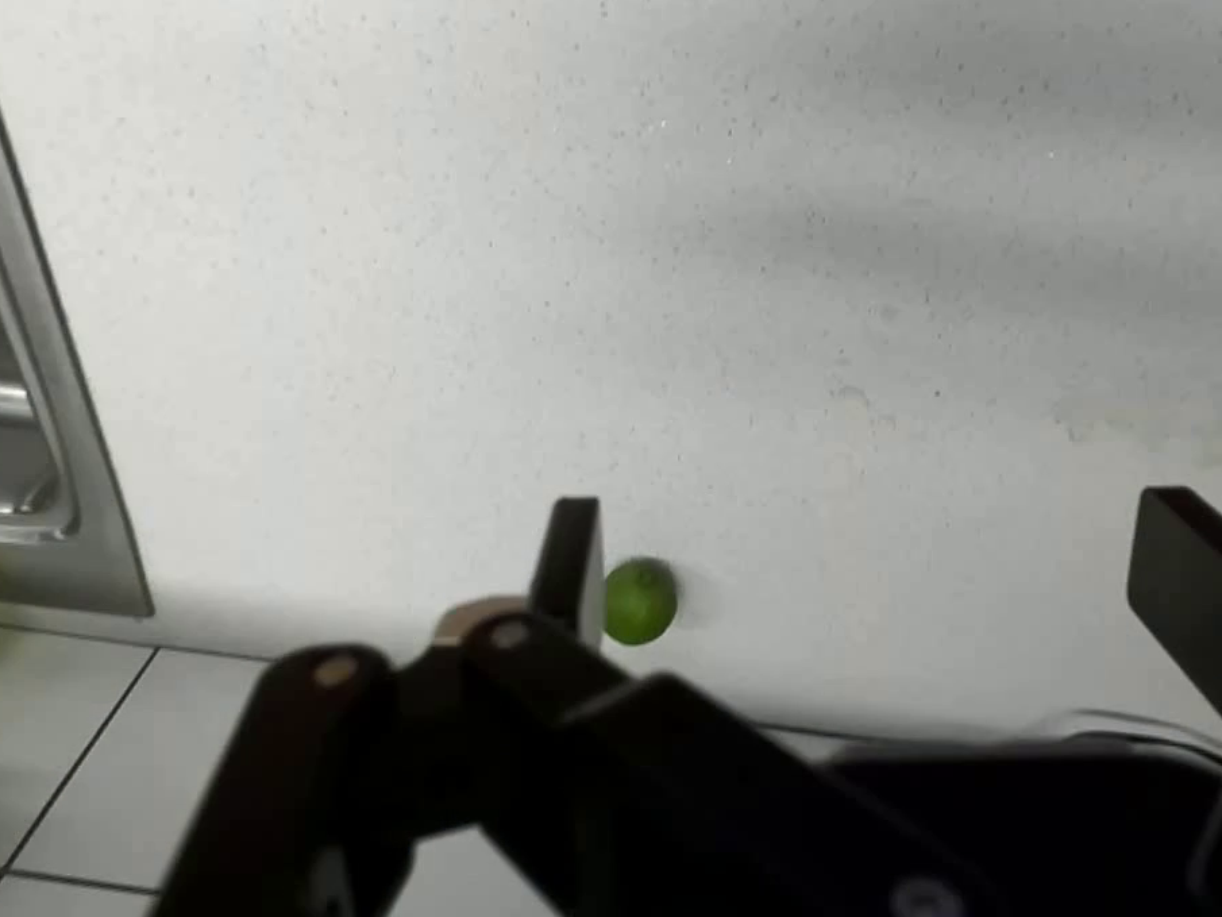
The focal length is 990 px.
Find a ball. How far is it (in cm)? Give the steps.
Location: (639, 603)
Edges: (642, 557), (642, 644)
Apparent span = 644 − 557 = 87 px
Real span ≈ 6.5 cm
Depth = focal length × real span / apparent span = 990 × 6.5 / 87 = 74.0 cm
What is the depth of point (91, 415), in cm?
70.4
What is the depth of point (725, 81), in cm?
52.8
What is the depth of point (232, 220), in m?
0.605
